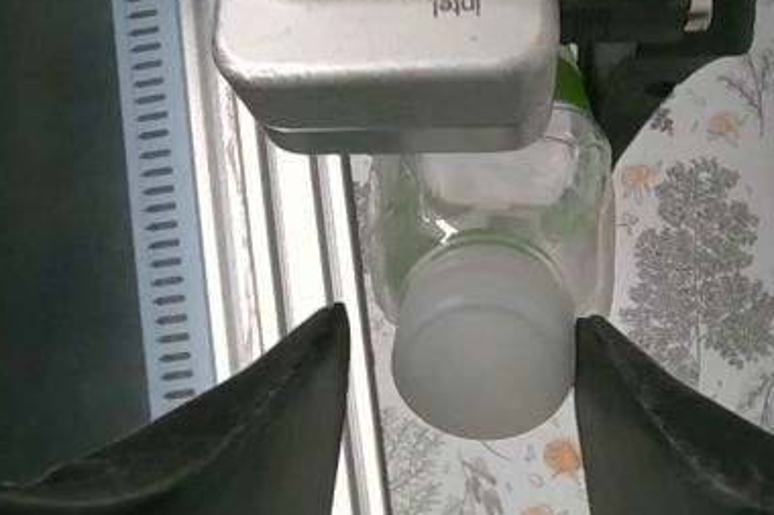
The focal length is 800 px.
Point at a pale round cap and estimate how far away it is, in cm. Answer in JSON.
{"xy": [485, 316], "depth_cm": 13.5}
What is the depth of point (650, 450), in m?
0.086
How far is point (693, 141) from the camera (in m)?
0.467
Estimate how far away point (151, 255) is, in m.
0.474
